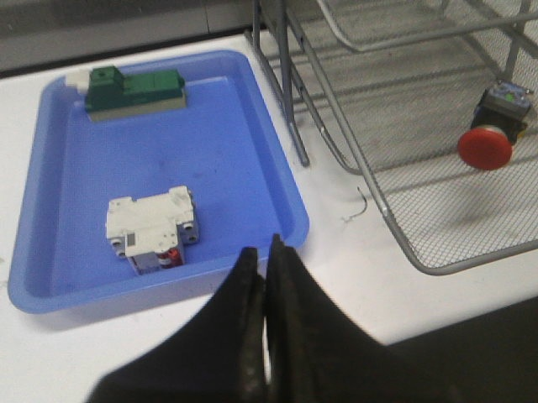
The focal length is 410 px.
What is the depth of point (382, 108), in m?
0.505
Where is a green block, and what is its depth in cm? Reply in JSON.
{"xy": [116, 96], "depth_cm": 49.6}
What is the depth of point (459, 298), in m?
0.350
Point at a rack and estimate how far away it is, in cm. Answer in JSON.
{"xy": [404, 69], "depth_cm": 54.6}
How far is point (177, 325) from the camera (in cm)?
34.3
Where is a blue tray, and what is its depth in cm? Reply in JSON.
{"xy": [215, 146], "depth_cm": 48.1}
